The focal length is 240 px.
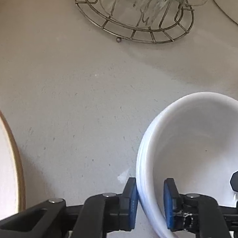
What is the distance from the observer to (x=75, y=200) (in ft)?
0.637

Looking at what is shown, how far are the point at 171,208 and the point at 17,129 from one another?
0.157 metres

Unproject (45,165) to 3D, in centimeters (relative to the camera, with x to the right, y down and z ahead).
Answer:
(-6.3, 3.9, 20.0)

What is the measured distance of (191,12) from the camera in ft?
1.056

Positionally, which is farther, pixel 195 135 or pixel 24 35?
pixel 24 35

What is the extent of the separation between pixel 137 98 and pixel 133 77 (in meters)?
0.025

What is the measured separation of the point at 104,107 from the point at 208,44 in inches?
7.05

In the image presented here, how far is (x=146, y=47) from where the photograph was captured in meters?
0.279

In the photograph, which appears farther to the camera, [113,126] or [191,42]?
[191,42]

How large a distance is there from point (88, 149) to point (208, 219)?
150 mm

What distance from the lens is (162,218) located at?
0.407 ft

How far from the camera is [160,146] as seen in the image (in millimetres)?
164

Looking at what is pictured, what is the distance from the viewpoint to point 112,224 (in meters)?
0.097

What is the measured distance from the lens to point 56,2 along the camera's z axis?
0.910 feet

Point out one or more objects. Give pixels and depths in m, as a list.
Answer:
- grey counter (73, 85): 0.237 m
- white bowl (211, 144): 0.187 m

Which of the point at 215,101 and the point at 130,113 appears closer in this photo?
the point at 215,101

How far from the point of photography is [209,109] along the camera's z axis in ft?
0.558

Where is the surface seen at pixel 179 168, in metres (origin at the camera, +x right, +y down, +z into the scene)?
(0.046, 0.038, 0.181)
